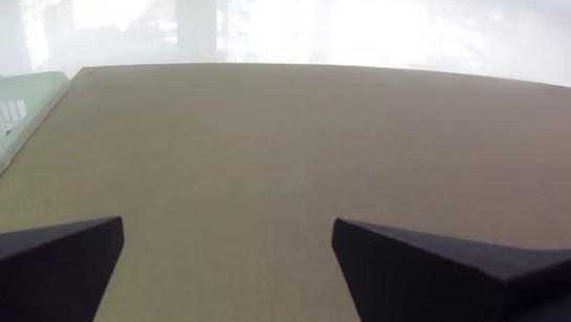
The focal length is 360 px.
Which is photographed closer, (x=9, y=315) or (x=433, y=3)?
(x=9, y=315)

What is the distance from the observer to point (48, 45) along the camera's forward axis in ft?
2.228

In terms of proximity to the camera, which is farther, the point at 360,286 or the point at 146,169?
the point at 146,169

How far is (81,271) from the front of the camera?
0.243 feet

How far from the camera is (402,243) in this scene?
3.07 inches

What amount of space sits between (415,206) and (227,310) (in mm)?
188

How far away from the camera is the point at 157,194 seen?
0.979ft

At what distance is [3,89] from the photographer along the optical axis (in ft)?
1.525

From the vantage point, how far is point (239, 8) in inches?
27.69

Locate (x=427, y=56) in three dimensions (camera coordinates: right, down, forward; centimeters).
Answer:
(35.4, -24.4, 80.7)

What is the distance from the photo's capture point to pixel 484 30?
777 millimetres

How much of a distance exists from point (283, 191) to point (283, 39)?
52.4cm

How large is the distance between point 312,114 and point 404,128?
0.377 feet

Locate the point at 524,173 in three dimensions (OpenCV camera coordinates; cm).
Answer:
(28.8, 2.0, 36.3)

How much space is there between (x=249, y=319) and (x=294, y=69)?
410 mm

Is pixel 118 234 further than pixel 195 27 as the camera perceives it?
No

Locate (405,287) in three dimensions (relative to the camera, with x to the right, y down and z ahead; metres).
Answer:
(0.028, 0.029, 0.076)

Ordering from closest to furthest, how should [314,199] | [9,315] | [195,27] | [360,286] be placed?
[9,315] < [360,286] < [314,199] < [195,27]

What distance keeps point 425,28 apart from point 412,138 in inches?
19.49

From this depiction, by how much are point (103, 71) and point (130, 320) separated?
43.6 centimetres

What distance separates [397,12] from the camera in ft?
2.426

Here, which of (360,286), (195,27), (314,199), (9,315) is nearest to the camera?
(9,315)

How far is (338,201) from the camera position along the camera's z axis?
31.1 cm
